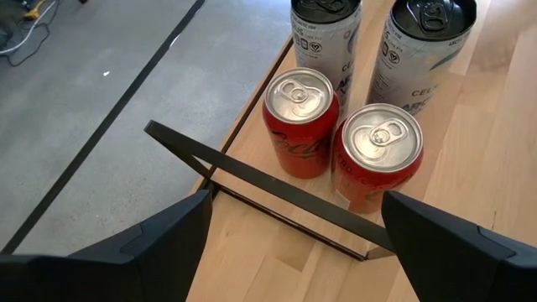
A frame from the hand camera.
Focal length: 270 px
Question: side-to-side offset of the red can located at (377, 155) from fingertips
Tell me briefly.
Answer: Looks like 6.4 cm to the right.

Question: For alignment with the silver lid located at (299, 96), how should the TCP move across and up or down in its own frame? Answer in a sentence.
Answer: Move the gripper 1.2 cm to the right and 2.4 cm up.

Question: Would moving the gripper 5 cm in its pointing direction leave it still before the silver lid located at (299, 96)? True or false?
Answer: True.

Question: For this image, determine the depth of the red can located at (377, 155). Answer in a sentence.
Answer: It's roughly 18.8 cm from the lens.

